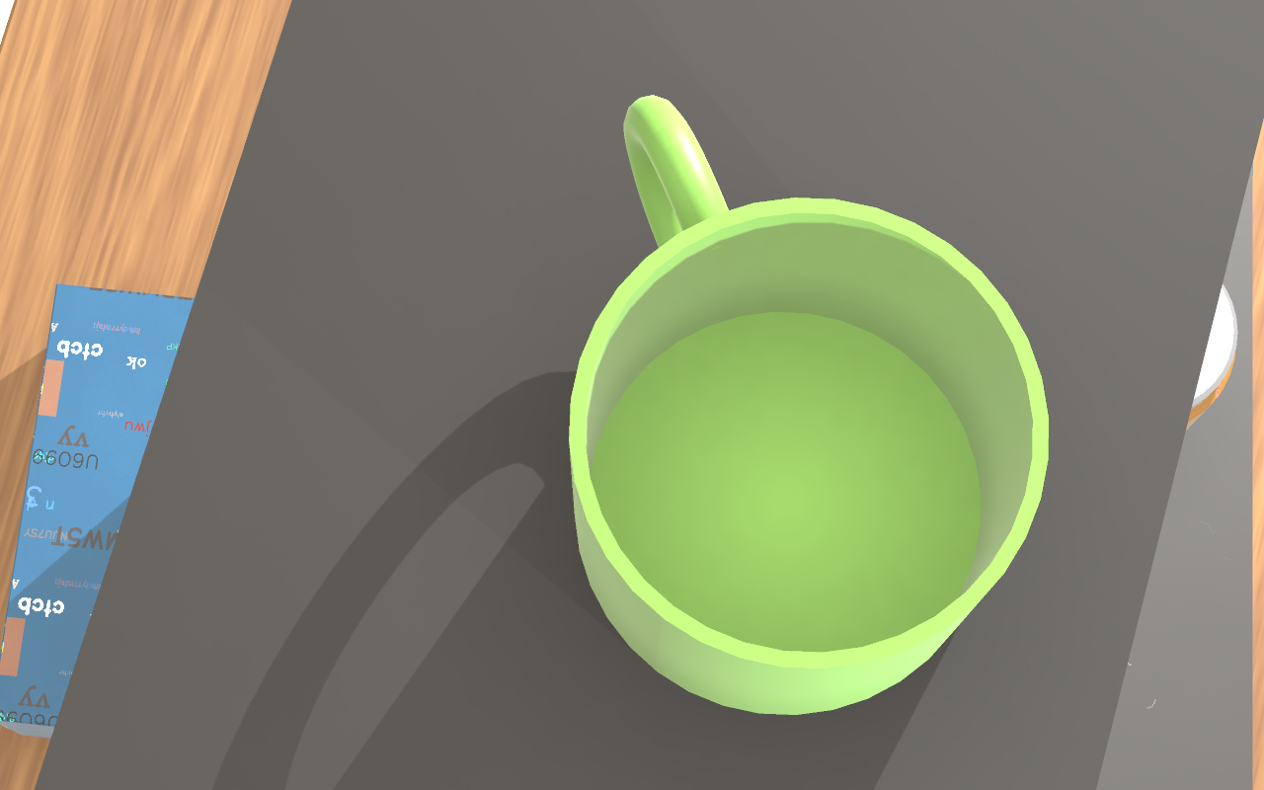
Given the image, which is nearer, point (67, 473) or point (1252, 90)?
point (1252, 90)

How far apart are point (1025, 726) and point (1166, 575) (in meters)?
0.697

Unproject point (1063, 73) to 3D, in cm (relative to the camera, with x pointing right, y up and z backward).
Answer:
(9.6, 7.2, -65.0)

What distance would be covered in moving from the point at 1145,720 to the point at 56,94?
56.9 cm

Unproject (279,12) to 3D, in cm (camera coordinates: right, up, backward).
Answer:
(-16.3, 17.8, -135.2)

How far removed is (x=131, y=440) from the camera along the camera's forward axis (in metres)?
1.240

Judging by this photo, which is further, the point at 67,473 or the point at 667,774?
the point at 67,473

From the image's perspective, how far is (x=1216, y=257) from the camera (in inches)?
25.25

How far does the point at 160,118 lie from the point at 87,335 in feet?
0.453

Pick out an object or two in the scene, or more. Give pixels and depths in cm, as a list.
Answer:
- mug (796, 439): 62.8 cm

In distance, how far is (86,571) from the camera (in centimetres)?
122.8

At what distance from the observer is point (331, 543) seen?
0.627 metres

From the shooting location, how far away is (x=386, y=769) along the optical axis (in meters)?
0.617

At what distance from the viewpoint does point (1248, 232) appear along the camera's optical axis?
133.2cm

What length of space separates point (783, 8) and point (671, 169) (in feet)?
0.321

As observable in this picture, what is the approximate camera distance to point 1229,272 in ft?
4.357

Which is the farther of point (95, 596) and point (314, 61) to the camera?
point (95, 596)

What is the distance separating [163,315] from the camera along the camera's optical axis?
4.105 feet
